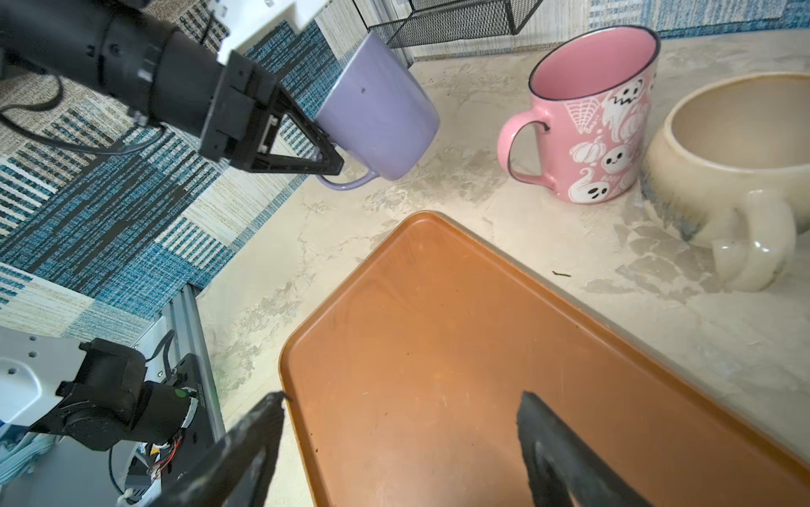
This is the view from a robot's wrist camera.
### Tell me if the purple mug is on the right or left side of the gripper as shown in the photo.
Left

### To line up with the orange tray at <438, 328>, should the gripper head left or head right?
Right

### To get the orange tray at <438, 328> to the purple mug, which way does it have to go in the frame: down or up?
Up

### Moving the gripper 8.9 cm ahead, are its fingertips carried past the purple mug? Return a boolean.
False

